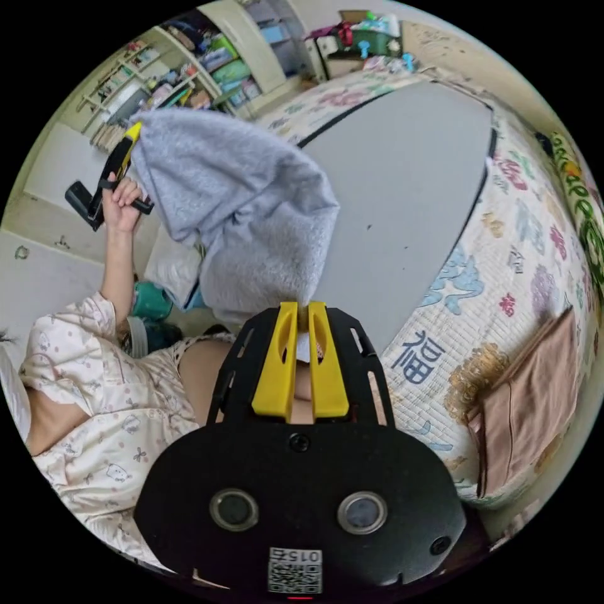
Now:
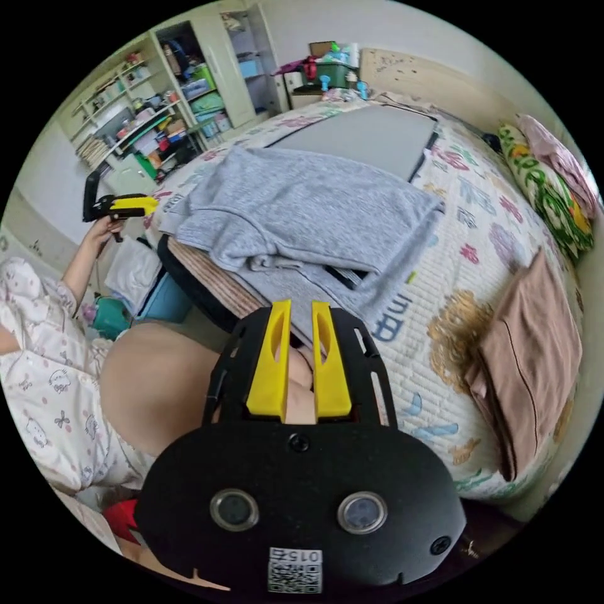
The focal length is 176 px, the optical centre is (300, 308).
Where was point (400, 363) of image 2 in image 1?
[421, 400]
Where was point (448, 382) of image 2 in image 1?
[454, 416]
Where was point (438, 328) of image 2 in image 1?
[458, 376]
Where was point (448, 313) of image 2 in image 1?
[471, 364]
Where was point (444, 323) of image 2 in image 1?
[465, 372]
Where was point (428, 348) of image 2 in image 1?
[445, 391]
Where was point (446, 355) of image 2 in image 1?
[458, 397]
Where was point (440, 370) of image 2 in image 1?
[449, 407]
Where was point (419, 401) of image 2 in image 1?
[428, 426]
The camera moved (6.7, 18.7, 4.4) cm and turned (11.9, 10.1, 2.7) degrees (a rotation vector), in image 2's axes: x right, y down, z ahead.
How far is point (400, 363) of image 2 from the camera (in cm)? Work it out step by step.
In image 1: (421, 400)
Lens distortion: too large to triangulate
Depth ≈ 30.4 cm
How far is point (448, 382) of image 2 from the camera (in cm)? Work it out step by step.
In image 1: (454, 416)
Lens distortion: too large to triangulate
Depth ≈ 27.1 cm
